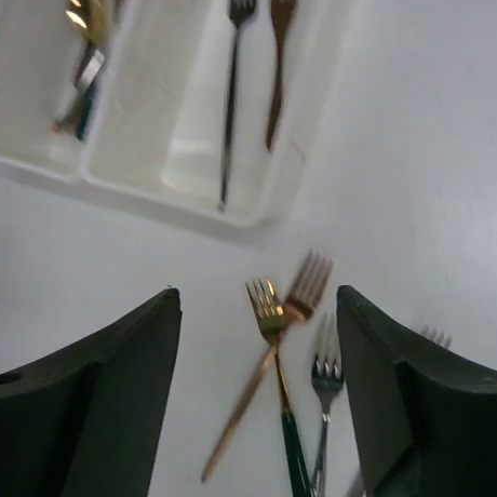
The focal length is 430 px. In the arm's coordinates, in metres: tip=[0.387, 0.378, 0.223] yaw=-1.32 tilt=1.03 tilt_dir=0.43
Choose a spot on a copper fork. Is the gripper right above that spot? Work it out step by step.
Copper fork: at (300, 303)
Where the gripper would land: (339, 296)
Gap right in the image: about -0.029 m
Gap up in the image: about -0.005 m
Image right, in the arm's axes = (cos(yaw), sin(yaw)) = (cos(-1.32), sin(-1.32)) = (0.248, -0.969)
Image up, in the arm's axes = (-sin(yaw), cos(yaw)) = (0.969, 0.248)
Move = gap right * image right + gap up * image up = -0.029 * (0.248, -0.969) + (-0.005) * (0.969, 0.248) = (-0.012, 0.027) m
Goal = tip + move = (0.387, 0.378) + (-0.012, 0.027) = (0.375, 0.405) m
Distance to move = sqrt((-0.012)^2 + 0.027^2) = 0.030 m
Lined up (within 0.02 m)? 0.030 >= 0.02, so no
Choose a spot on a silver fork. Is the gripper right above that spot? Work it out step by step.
Silver fork: at (327, 373)
Where the gripper would land: (339, 296)
Gap right in the image: about -0.008 m
Gap up in the image: about -0.057 m
Image right, in the arm's axes = (cos(yaw), sin(yaw)) = (cos(-1.32), sin(-1.32)) = (0.248, -0.969)
Image up, in the arm's axes = (-sin(yaw), cos(yaw)) = (0.969, 0.248)
Move = gap right * image right + gap up * image up = -0.008 * (0.248, -0.969) + (-0.057) * (0.969, 0.248) = (-0.057, -0.006) m
Goal = tip + move = (0.387, 0.378) + (-0.057, -0.006) = (0.330, 0.372) m
Distance to move = sqrt((-0.057)^2 + (-0.006)^2) = 0.057 m
Lined up (within 0.02 m)? 0.057 >= 0.02, so no
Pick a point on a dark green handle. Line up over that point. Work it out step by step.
Dark green handle: at (294, 448)
Where the gripper would land: (339, 296)
Gap right in the image: about -0.037 m
Gap up in the image: about -0.115 m
Image right, in the arm's axes = (cos(yaw), sin(yaw)) = (cos(-1.32), sin(-1.32)) = (0.248, -0.969)
Image up, in the arm's axes = (-sin(yaw), cos(yaw)) = (0.969, 0.248)
Move = gap right * image right + gap up * image up = -0.037 * (0.248, -0.969) + (-0.115) * (0.969, 0.248) = (-0.121, 0.007) m
Goal = tip + move = (0.387, 0.378) + (-0.121, 0.007) = (0.266, 0.385) m
Distance to move = sqrt((-0.121)^2 + 0.007^2) = 0.121 m
Lined up before moving (within 0.02 m)? 0.121 >= 0.02, so no
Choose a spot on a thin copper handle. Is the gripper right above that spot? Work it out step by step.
Thin copper handle: at (267, 361)
Where the gripper would land: (339, 296)
Gap right in the image: about -0.059 m
Gap up in the image: about -0.051 m
Image right, in the arm's axes = (cos(yaw), sin(yaw)) = (cos(-1.32), sin(-1.32)) = (0.248, -0.969)
Image up, in the arm's axes = (-sin(yaw), cos(yaw)) = (0.969, 0.248)
Move = gap right * image right + gap up * image up = -0.059 * (0.248, -0.969) + (-0.051) * (0.969, 0.248) = (-0.064, 0.045) m
Goal = tip + move = (0.387, 0.378) + (-0.064, 0.045) = (0.323, 0.423) m
Distance to move = sqrt((-0.064)^2 + 0.045^2) = 0.078 m
Lined up (within 0.02 m)? 0.078 >= 0.02, so no
